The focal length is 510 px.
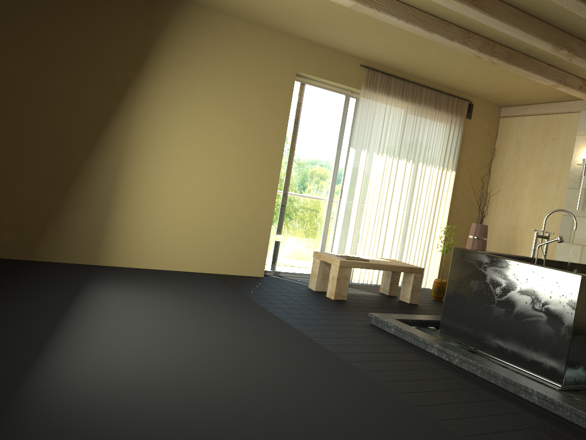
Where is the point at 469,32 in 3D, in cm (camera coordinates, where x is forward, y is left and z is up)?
(454, -158, 160)

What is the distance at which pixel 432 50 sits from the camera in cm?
525

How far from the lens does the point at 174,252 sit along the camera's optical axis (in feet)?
16.9

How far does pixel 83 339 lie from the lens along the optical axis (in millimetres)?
2747

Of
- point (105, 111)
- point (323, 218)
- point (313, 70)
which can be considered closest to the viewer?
point (105, 111)

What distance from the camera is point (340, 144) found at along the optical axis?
6161 millimetres

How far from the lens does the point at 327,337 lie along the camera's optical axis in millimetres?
3594

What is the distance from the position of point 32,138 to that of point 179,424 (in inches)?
135

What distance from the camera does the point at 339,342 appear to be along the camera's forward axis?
349cm

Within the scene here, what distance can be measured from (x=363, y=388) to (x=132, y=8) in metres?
3.96

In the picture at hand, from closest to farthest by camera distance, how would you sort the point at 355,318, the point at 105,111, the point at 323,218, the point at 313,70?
the point at 355,318, the point at 105,111, the point at 313,70, the point at 323,218

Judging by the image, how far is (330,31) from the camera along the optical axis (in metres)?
5.17

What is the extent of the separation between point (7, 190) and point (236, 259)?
226 cm

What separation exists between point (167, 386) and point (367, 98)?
4543 millimetres

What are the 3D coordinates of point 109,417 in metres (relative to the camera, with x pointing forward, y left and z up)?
(1.94, 0.70, -0.78)

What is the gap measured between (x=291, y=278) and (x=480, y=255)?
2550 millimetres

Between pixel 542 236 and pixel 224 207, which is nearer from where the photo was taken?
pixel 542 236

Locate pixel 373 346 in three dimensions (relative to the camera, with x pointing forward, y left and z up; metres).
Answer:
(3.55, -0.56, -0.94)

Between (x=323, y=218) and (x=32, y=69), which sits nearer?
(x=32, y=69)

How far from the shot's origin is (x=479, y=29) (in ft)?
14.7

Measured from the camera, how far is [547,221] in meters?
6.34

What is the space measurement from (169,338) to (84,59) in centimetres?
290
